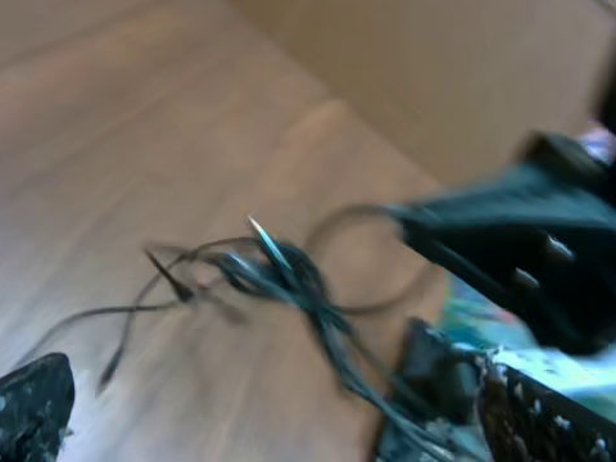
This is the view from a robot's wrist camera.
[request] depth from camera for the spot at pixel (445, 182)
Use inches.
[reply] 40.2
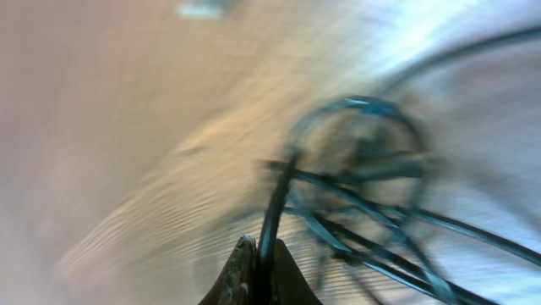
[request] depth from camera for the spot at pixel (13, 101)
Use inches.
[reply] 15.1
